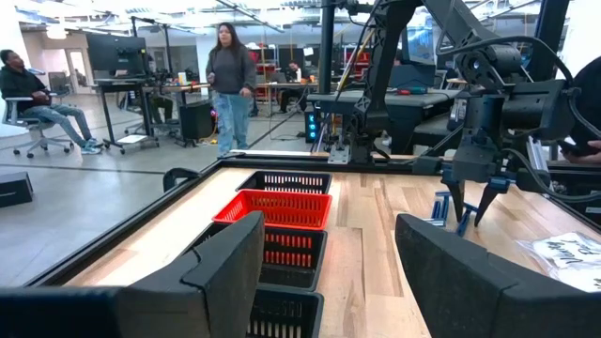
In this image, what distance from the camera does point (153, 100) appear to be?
13.084ft

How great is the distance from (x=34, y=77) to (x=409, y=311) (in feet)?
14.38

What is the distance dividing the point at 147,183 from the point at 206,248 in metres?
3.00

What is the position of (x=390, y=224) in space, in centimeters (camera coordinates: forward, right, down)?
(54.3, 15.6, 9.5)

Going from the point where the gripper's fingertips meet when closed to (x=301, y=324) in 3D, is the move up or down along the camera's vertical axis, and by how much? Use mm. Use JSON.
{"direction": "down", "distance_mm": 128}

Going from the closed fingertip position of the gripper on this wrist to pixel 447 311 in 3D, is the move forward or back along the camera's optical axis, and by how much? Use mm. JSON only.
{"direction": "back", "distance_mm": 34}

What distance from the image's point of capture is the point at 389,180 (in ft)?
2.32

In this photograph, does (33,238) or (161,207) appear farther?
(33,238)

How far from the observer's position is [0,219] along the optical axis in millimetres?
2229

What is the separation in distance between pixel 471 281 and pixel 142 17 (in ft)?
17.38

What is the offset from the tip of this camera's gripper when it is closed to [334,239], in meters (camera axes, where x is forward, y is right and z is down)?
(0.394, 0.042, 0.093)

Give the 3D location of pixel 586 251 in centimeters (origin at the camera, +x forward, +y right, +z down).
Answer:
(45.9, 43.2, 12.1)

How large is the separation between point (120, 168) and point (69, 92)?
8.464 feet

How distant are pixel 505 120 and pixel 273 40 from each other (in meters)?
4.51

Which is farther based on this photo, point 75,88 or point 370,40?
point 75,88

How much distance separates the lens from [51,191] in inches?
103.85

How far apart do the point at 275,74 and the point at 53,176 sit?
9.860 feet

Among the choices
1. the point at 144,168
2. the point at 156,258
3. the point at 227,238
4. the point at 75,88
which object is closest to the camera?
the point at 227,238

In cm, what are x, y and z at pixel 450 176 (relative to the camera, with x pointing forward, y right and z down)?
(47.6, 23.1, 0.8)

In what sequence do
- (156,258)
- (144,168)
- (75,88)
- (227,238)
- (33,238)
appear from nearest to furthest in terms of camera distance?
(227,238) → (156,258) → (33,238) → (144,168) → (75,88)

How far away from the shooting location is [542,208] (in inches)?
22.85

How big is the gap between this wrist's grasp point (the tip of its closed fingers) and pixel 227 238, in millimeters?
41

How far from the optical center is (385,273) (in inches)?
16.83

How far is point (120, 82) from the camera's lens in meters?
3.41

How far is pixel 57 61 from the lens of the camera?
4408 mm

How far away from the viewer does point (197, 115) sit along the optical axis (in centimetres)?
394.1

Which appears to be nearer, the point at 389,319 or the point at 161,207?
the point at 389,319
